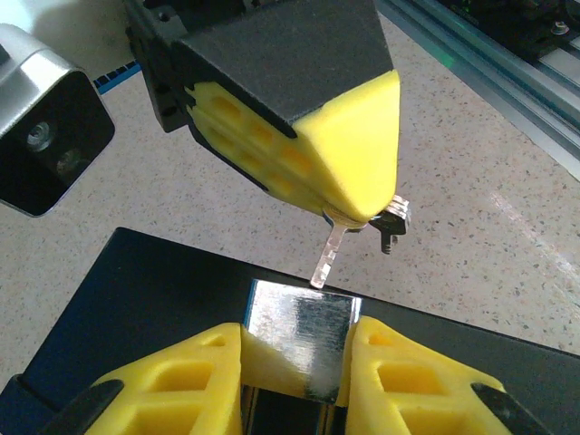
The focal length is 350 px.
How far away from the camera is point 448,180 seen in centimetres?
30.5

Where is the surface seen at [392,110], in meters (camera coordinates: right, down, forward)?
(0.028, -0.029, 0.096)

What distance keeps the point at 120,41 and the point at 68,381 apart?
0.403 ft

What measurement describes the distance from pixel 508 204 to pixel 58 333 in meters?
0.306

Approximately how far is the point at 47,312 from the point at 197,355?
416 millimetres

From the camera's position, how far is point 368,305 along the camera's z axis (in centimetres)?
10.5

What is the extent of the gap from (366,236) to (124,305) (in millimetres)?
215

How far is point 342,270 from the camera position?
0.984 feet

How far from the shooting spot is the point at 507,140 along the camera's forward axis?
30.4cm

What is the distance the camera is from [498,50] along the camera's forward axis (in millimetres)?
349

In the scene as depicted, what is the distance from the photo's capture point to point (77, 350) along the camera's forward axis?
0.133m

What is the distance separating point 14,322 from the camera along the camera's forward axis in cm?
40.3

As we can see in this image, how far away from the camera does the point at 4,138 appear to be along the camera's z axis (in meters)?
0.087

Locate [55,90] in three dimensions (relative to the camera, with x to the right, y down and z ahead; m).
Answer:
(-0.062, -0.033, 0.092)

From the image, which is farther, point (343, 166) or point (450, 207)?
point (450, 207)

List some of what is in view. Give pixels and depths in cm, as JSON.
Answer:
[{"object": "padlock", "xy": [304, 326], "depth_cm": 8.6}, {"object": "black box", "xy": [136, 290], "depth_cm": 13.7}]

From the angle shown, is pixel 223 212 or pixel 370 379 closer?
pixel 370 379

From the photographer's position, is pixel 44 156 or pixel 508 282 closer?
pixel 44 156
